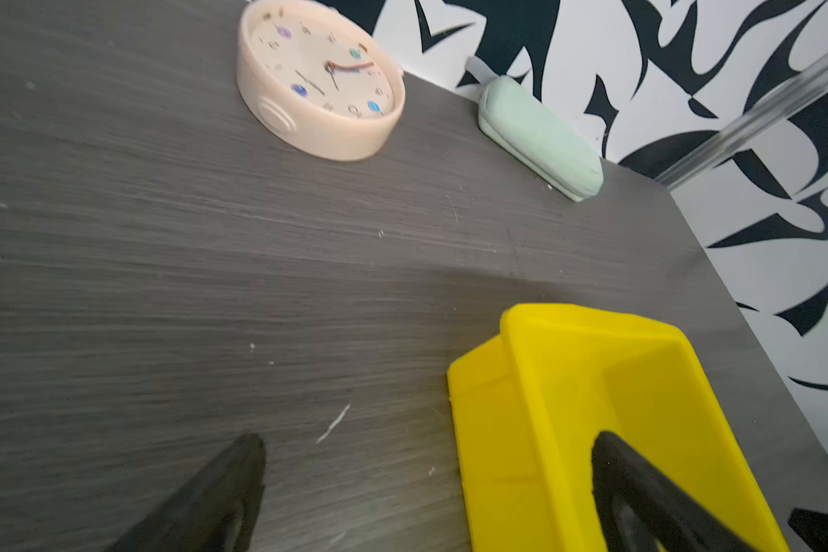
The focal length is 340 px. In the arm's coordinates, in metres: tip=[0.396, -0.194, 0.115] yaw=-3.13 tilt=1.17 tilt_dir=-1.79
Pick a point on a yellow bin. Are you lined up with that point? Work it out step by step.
Yellow bin: at (579, 371)
Spot straight below the gripper: (317, 495)
Error right in the picture ≈ 0.191 m
Error up in the picture ≈ 0.084 m
Picture right, in the arm's axes = (cos(yaw), sin(yaw)) = (cos(-3.13), sin(-3.13)) = (-1.000, -0.012)
Picture up, in the arm's axes = (-sin(yaw), cos(yaw)) = (0.012, -1.000)
Move = error right * picture right + error up * picture up = 0.191 * (-1.000, -0.012) + 0.084 * (0.012, -1.000) = (-0.190, -0.086) m
Target = tip + move = (0.396, -0.194) + (-0.190, -0.086) = (0.206, -0.280) m
Distance to move = sqrt((-0.190)^2 + (-0.086)^2) = 0.209 m
Lined up (within 0.02 m)? 0.209 >= 0.02, so no
